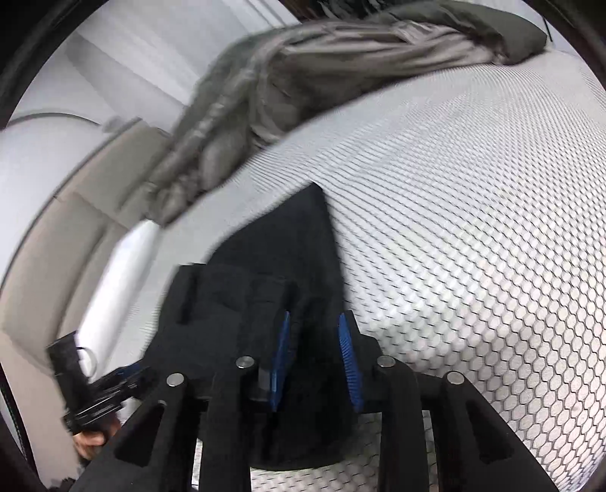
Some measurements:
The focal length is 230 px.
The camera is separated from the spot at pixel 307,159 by 0.46 metres.
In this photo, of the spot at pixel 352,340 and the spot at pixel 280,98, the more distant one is the spot at pixel 280,98.
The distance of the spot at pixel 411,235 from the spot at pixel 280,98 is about 0.60 metres.
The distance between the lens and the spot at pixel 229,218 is 0.53 metres.
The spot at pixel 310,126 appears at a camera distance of 0.59 metres.
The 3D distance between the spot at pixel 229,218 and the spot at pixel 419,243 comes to 0.45 metres.
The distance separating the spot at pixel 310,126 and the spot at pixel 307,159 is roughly 0.21 metres.
